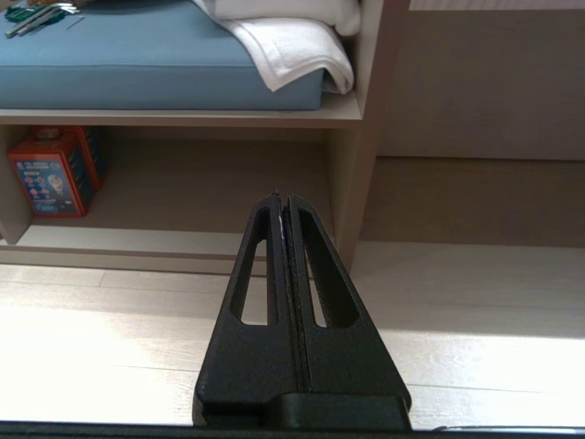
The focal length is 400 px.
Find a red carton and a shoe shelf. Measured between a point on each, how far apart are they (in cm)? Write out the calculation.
Red carton: pixel (54, 174), depth ≈ 94.1 cm
Shoe shelf: pixel (173, 240), depth ≈ 96.3 cm
Offset in the image plane ≈ 32.2 cm
Depth offset = 96.3 − 94.1 = 2.2 cm
Straight-line distance = √(offset in the image plane² + depth offset²) = √(32.2² + 2.2²) = 32.3 cm
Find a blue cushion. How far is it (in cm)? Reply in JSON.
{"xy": [112, 67], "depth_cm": 67.4}
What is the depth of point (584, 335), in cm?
83.1
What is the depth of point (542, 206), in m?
1.108
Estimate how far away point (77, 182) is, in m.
0.985
